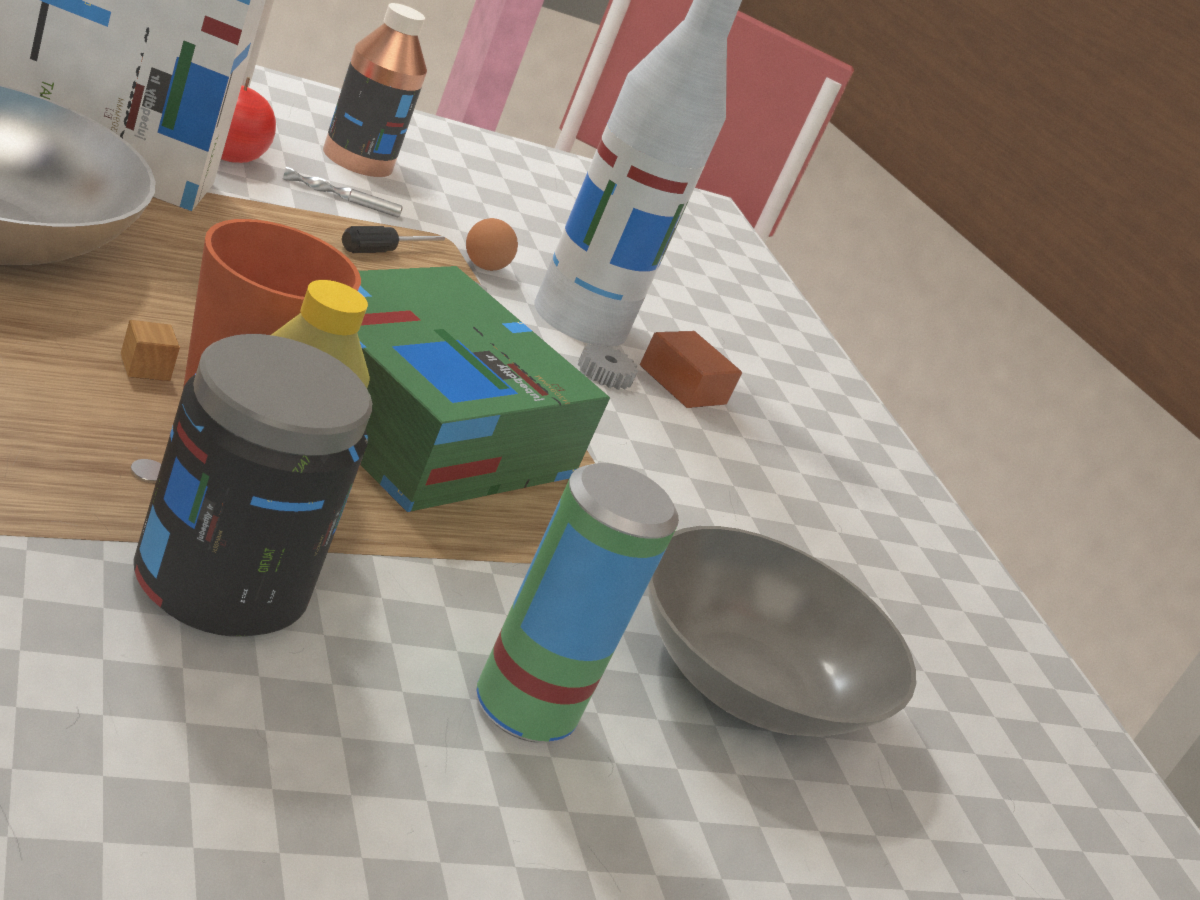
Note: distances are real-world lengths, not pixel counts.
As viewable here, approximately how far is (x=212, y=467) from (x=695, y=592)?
313 mm

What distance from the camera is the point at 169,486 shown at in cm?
66.9

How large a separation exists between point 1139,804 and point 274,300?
569 millimetres

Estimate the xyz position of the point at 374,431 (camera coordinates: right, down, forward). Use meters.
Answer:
(-0.127, -0.010, 0.848)

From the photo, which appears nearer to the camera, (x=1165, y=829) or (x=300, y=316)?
(x=300, y=316)

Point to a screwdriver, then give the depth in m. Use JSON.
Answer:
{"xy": [377, 239], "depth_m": 1.092}

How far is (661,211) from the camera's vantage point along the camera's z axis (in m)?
1.07

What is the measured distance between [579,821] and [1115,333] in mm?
4213

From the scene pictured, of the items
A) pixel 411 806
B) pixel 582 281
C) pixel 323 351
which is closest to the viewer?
pixel 411 806

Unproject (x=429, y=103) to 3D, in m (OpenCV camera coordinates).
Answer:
(-0.472, -0.959, 4.160)

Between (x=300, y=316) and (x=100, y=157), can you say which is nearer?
(x=300, y=316)

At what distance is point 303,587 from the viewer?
700 mm

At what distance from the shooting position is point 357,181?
1.21m

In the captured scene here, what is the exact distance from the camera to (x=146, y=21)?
3.224 ft

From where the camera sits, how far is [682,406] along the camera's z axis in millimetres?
1089

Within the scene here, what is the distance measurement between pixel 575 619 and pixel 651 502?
63 mm

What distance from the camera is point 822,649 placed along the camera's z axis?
0.86 metres

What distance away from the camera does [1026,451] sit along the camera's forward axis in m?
3.71
